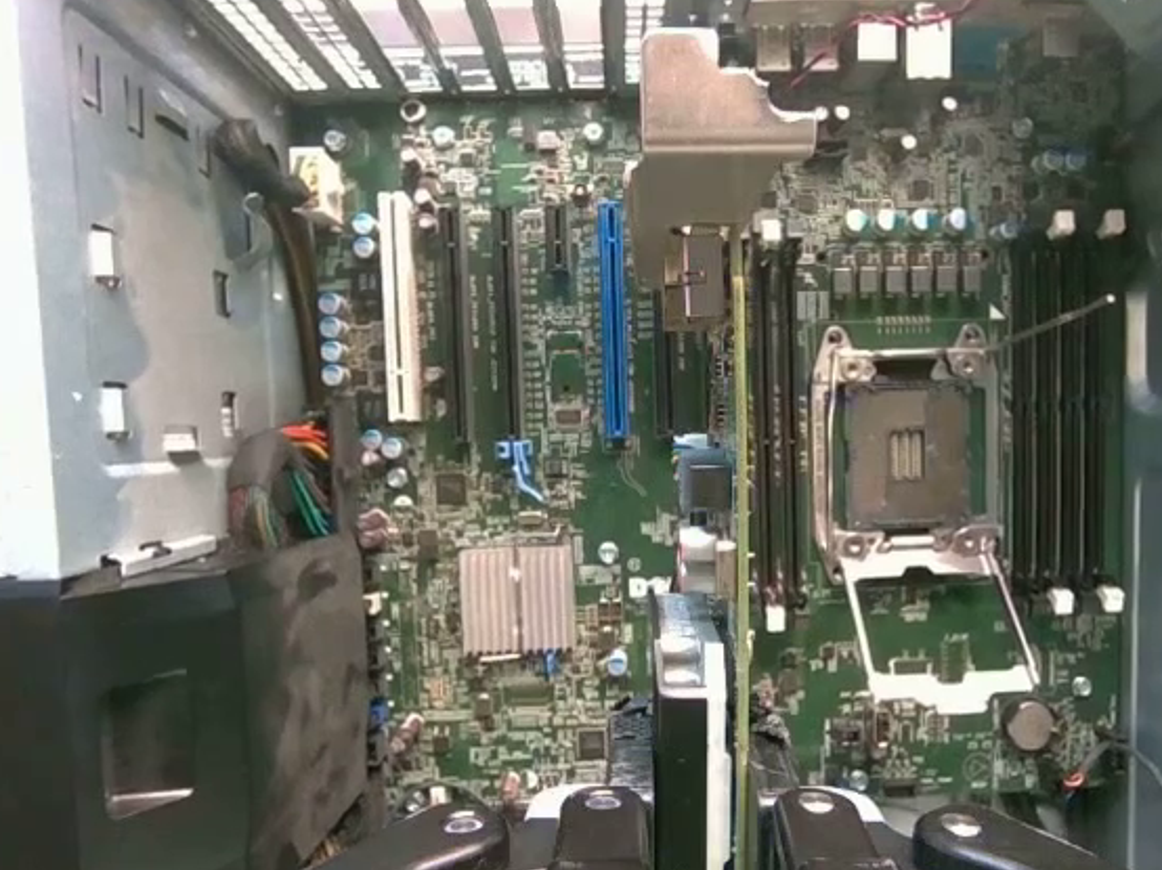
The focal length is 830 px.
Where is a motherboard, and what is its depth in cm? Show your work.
Location: (533, 407)
Edge pixels: (364, 473), (1118, 403)
Span in pixels = sqrt((1118 - 364)^2 + (473 - 403)^2) = 757 px
Physical span ≈ 30.4 cm
Depth = focal length * physical span / span in pixels = 830 * 30.4 / 757 = 33.3 cm
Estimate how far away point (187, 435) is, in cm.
24.0
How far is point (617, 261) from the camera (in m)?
0.319
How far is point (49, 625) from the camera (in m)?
0.180
